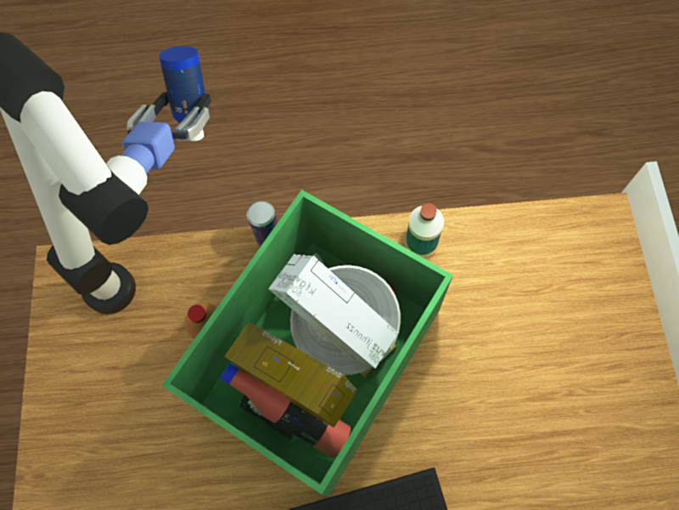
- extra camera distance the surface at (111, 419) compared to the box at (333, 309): 0.21 metres.
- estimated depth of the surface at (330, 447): 1.07 metres.
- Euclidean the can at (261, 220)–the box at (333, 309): 0.28 metres.
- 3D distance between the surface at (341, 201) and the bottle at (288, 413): 1.07 metres.
